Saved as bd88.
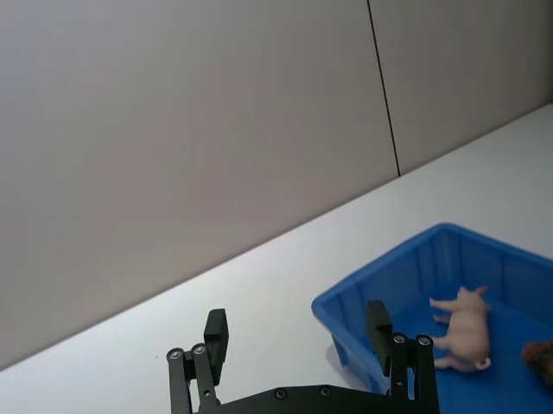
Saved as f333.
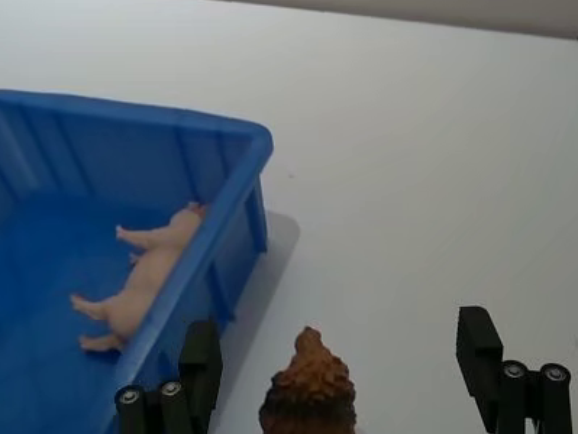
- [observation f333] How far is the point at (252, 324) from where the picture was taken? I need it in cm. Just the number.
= 29.3
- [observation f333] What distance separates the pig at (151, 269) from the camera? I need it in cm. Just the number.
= 28.2
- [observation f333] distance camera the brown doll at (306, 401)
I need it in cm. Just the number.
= 18.9
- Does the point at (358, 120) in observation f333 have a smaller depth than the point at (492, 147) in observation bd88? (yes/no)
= Yes.
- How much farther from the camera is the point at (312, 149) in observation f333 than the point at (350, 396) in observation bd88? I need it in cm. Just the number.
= 26.0
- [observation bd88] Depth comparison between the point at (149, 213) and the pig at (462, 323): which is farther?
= point at (149, 213)
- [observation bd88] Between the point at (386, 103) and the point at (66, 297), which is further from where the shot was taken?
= point at (386, 103)
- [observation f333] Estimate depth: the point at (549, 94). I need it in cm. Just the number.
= 39.3
